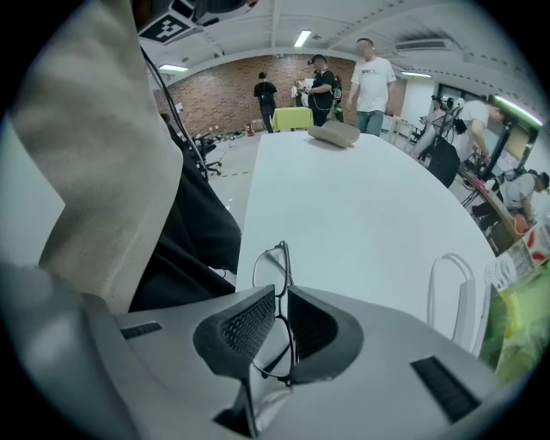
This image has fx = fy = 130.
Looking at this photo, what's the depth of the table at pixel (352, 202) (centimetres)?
21.9 centimetres
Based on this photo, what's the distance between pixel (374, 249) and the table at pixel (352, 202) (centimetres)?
9.7 centimetres
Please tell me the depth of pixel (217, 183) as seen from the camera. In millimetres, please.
1777 millimetres
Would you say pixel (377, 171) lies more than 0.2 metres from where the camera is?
yes
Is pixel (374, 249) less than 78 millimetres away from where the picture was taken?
no
